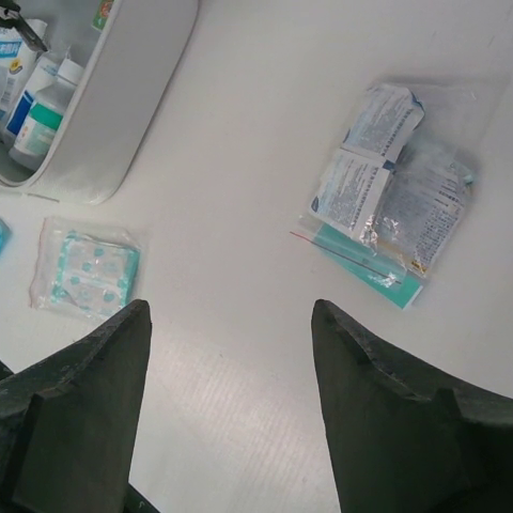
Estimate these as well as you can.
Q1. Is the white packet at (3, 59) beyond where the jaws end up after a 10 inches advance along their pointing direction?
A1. yes

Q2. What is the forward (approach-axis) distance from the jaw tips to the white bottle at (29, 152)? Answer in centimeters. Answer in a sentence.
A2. To be level with the white bottle at (29, 152), the gripper must still advance 23.9 centimeters.

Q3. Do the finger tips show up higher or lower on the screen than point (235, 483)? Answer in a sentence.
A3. The finger tips are higher in the shot.

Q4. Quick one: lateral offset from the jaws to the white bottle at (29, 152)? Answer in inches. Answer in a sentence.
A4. To line the gripper up with the white bottle at (29, 152), it needs to move 6.9 inches to the left.

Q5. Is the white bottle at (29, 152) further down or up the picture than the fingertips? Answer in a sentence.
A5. In the picture, the white bottle at (29, 152) appears further up.

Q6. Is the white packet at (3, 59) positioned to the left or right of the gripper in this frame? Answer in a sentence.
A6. Relative to the end effector, the white packet at (3, 59) falls on the left.

